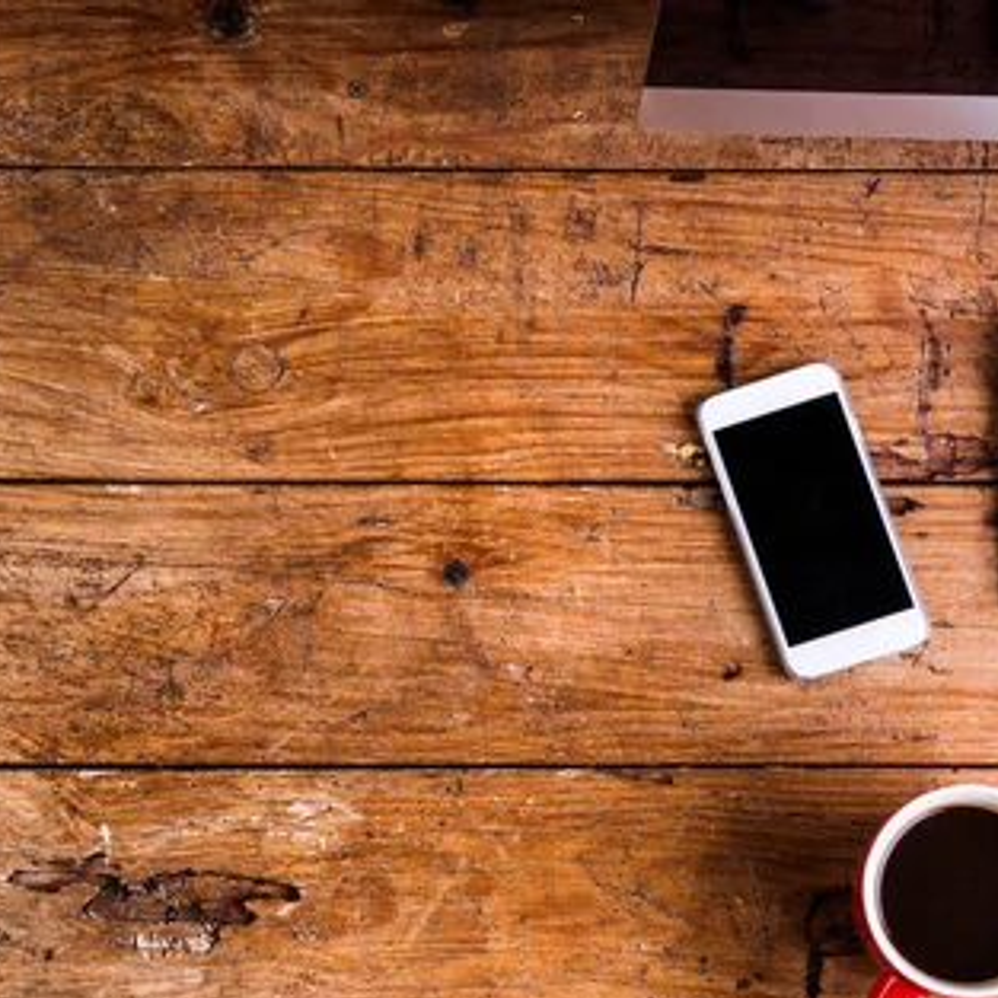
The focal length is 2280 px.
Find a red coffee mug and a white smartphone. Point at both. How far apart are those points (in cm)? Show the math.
Red coffee mug: at (913, 980), depth: about 94.6 cm
White smartphone: at (811, 521), depth: about 102.0 cm
Offset across the image: about 19.6 cm
Depth offset = 102.0 - 94.6 = 7.4 cm
Total distance = sqrt(offset across the image^2 + depth offset^2) = sqrt(19.6^2 + 7.4^2) = 21.0 cm
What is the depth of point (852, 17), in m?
0.933
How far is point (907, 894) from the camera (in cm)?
97.0
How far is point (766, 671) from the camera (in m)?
1.030
